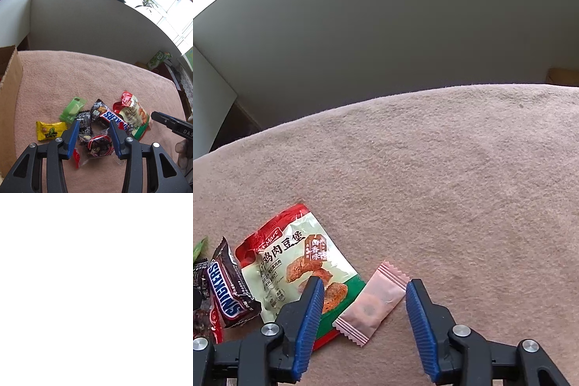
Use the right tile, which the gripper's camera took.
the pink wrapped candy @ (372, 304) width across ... 2 centimetres
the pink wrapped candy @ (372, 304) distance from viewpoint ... 13 centimetres
